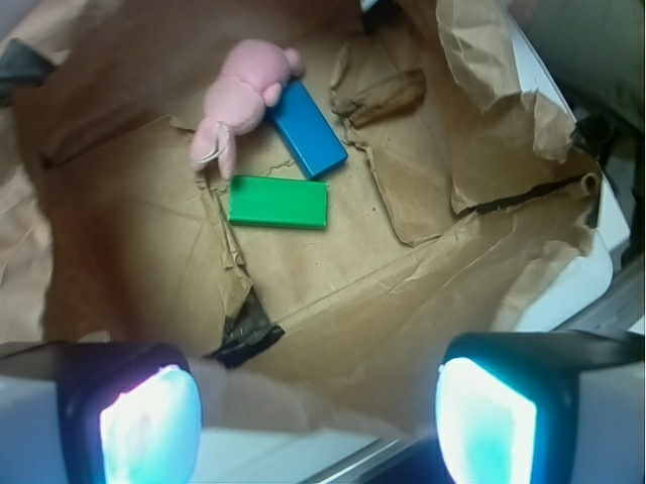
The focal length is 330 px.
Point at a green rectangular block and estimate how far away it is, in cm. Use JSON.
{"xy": [267, 202], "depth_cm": 20.8}
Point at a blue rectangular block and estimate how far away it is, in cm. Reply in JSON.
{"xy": [310, 138], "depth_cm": 21.3}
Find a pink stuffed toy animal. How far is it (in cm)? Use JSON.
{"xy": [256, 70], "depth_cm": 19.3}
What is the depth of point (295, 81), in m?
0.228
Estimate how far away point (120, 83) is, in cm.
19.6
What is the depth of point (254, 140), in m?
0.226
